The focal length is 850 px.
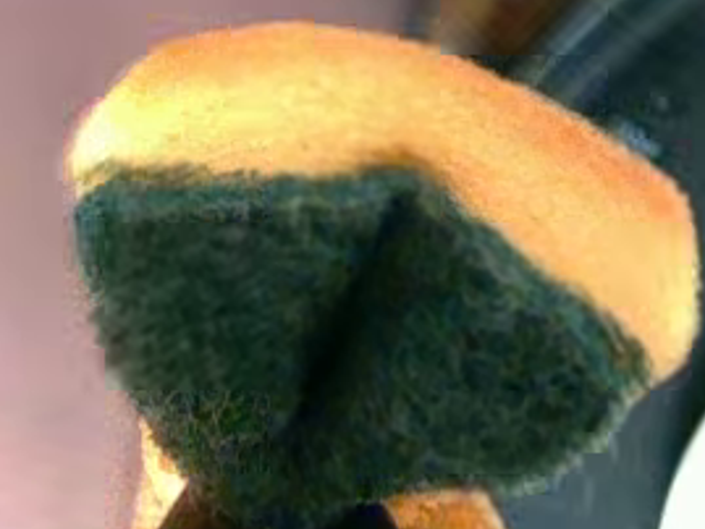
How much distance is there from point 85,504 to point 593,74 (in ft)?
0.645

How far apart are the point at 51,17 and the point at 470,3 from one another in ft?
0.370

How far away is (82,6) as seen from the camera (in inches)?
8.65

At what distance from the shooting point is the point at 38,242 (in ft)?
0.801

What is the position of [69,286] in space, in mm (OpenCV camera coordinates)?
(-84, 7, 246)

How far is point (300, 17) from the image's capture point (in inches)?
8.23

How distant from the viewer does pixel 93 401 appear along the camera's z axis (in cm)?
25.6

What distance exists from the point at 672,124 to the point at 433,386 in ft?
0.456

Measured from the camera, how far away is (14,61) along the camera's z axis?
22.9 centimetres

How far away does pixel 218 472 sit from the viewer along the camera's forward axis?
0.261 ft

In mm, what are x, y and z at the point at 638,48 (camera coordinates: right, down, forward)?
(63, -48, 191)

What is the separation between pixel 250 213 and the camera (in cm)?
7.4

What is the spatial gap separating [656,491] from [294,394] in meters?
0.170

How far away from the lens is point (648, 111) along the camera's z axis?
0.195 metres

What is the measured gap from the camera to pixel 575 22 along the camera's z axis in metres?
0.192

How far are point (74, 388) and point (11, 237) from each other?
0.050m

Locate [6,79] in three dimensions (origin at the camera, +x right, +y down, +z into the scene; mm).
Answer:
(-98, -52, 231)
